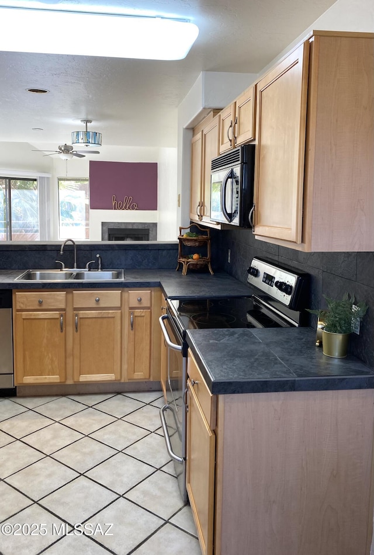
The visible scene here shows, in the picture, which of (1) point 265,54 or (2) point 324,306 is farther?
(1) point 265,54

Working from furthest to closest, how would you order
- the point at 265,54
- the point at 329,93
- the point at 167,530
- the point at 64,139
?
1. the point at 64,139
2. the point at 265,54
3. the point at 167,530
4. the point at 329,93

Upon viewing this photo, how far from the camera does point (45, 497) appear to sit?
7.36ft

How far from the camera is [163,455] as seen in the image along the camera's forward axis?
2633 millimetres

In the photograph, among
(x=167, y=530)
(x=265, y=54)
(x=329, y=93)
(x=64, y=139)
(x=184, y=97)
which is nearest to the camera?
(x=329, y=93)

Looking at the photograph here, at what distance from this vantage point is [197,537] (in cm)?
199

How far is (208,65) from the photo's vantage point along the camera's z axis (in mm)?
2973

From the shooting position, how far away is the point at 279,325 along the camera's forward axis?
2.25m

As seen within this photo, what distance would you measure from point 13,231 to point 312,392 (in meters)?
8.21

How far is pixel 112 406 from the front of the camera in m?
3.30

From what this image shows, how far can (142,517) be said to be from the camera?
6.93 feet

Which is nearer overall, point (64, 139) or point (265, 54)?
point (265, 54)

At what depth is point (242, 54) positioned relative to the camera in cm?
279

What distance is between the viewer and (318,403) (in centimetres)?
156

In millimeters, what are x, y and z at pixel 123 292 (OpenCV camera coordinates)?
(-456, 110, 3402)

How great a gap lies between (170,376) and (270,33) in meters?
1.86

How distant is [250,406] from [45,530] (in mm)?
1148

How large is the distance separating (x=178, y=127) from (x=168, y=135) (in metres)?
1.69

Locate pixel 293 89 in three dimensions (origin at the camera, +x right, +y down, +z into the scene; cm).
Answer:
(37, -66, 167)

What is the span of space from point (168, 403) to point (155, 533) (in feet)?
2.71

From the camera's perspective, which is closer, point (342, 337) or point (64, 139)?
point (342, 337)

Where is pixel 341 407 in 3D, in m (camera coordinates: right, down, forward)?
(0.51, 0.43, 1.57)

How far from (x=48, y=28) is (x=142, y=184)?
6683 millimetres
